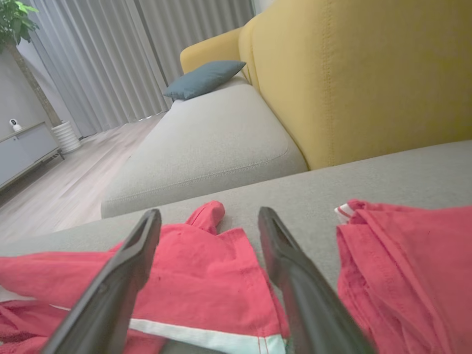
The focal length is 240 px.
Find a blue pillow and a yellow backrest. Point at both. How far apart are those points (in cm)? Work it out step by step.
Blue pillow: pixel (198, 81), depth ≈ 153.6 cm
Yellow backrest: pixel (368, 70), depth ≈ 38.8 cm
Difference across the image ≈ 61.3 cm
Depth difference = 153.6 - 38.8 = 114.8 cm
Total distance = √(difference across the image² + depth difference²) = √(61.3² + 114.8²) = 130.1 cm
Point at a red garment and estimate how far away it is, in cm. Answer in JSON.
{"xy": [429, 284], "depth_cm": 14.6}
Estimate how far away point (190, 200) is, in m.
0.439
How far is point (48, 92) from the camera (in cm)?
336.4
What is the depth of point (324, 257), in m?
0.230
